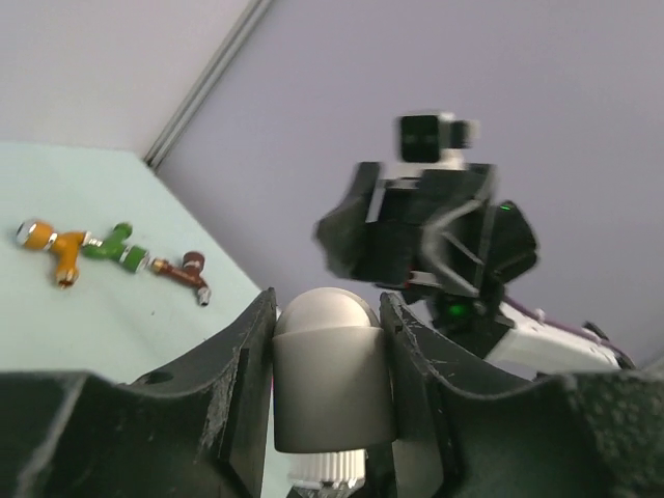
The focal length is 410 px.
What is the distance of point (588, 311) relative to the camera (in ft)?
2.464

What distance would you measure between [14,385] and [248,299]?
2.603 ft

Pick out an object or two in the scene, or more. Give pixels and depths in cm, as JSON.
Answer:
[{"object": "orange faucet", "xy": [50, 241], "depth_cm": 54.0}]

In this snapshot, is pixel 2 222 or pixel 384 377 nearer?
pixel 384 377

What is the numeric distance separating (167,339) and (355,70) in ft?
1.988

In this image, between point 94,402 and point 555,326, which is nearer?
point 94,402

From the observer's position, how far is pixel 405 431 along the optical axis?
0.096 metres

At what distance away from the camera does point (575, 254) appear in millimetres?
743

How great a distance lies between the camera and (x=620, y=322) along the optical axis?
2.425ft

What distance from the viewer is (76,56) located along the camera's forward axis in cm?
62.6

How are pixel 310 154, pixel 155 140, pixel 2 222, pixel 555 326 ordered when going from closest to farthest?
pixel 555 326, pixel 2 222, pixel 310 154, pixel 155 140

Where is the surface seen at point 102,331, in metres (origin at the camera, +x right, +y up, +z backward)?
(-0.305, -0.104, -0.525)

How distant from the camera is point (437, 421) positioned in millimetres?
65

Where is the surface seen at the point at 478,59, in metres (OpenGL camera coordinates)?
(0.263, 0.353, -0.739)

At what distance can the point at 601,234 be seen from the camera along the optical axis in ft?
2.383

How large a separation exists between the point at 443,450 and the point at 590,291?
822 mm

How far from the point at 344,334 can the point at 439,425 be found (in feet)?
0.176

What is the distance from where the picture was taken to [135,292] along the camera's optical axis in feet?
2.013
